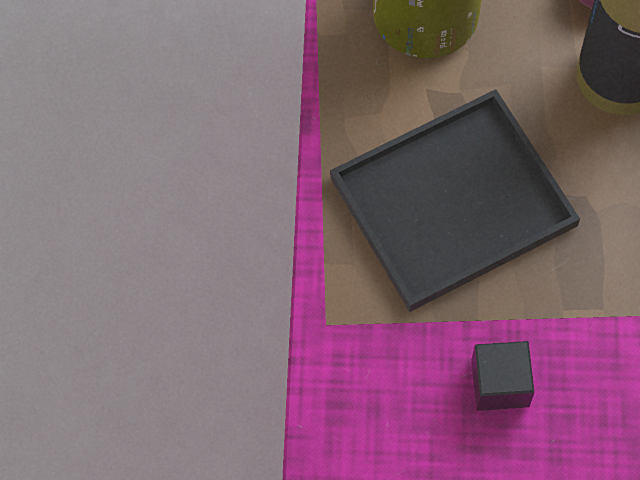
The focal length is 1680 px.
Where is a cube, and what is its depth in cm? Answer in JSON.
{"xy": [502, 375], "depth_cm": 92.6}
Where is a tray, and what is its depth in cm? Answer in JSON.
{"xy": [453, 199], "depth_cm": 99.7}
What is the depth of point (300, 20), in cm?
185.0
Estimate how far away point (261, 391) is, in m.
1.69
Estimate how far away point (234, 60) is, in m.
1.83
